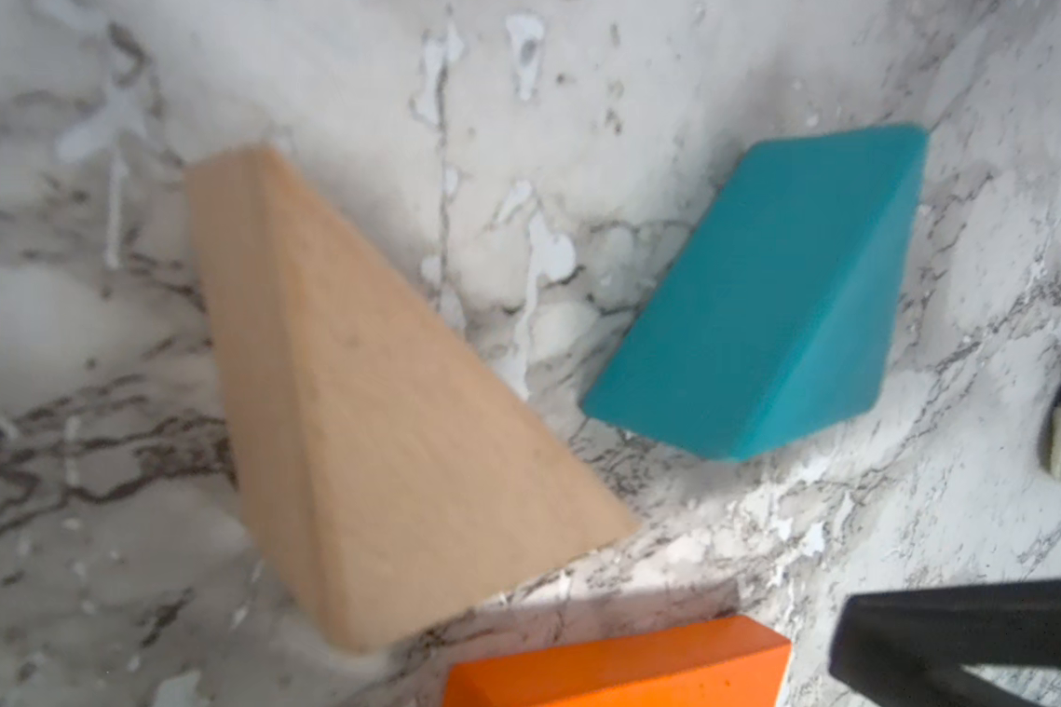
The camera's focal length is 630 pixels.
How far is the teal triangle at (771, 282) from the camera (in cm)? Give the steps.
True size ≈ 3.5 cm
Endpoints: (695, 232), (885, 357)
Size in pixels = √((885 − 695)² + (357 − 232)²) = 227 px
Distance from the camera = focal length × true size / size in pixels = 630 × 3.5 / 227 = 9.7 cm
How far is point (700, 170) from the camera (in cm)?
10.9
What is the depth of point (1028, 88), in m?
0.18
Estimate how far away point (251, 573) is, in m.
0.08
